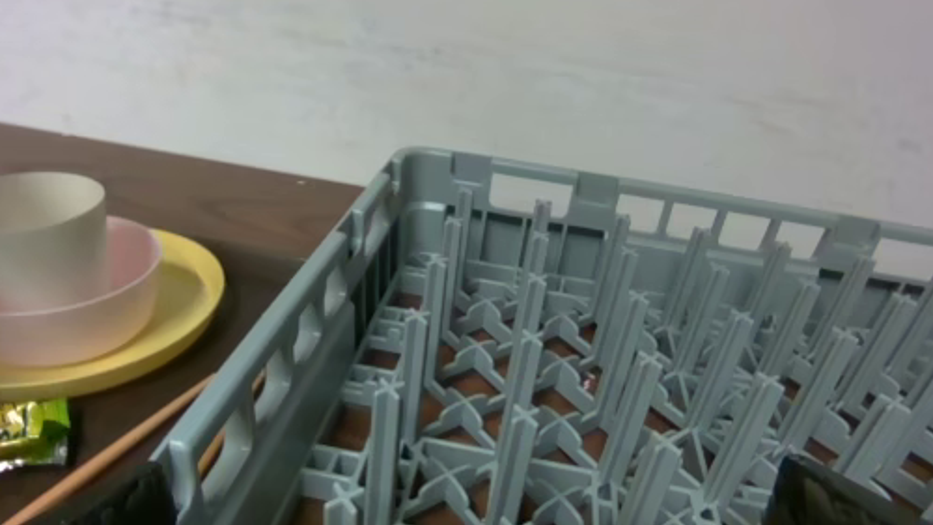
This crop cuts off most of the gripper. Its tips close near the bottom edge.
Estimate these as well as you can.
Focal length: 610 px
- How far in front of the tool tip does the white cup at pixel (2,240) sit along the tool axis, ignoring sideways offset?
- Roughly 20.3 cm
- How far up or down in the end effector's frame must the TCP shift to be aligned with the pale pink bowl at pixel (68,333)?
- 8.5 cm down
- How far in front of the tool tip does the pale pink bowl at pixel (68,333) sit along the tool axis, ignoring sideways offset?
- Roughly 21.3 cm
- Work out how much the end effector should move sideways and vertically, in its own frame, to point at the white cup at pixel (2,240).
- 22.4 cm left, 2.8 cm down
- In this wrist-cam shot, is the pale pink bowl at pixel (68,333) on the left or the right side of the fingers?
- Left
